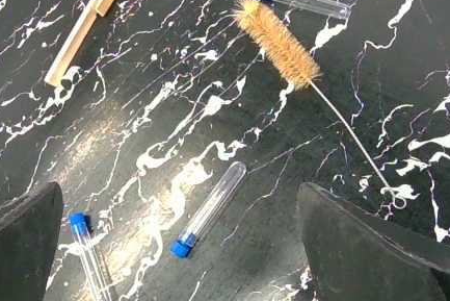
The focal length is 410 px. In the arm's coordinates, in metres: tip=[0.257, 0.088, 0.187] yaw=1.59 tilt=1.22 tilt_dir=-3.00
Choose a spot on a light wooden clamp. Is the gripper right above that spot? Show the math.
Light wooden clamp: pixel (97, 11)
Going straight down, the gripper lands at: (255, 237)
Error right in the image ≈ -0.145 m
Error up in the image ≈ 0.227 m
Image right, in the arm's axes = (cos(yaw), sin(yaw)) = (cos(1.59), sin(1.59)) = (-0.019, 1.000)
Image up, in the arm's axes = (-sin(yaw), cos(yaw)) = (-1.000, -0.019)
Move = error right · image right + error up · image up = -0.145 · (-0.019, 1.000) + 0.227 · (-1.000, -0.019) = (-0.224, -0.149) m
Target = tip + move = (0.257, 0.088) + (-0.224, -0.149) = (0.033, -0.061) m
Distance to move = √((-0.224)² + (-0.149)²) = 0.269 m
Lined up (within 0.02 m)? 0.269 ≥ 0.02, so no
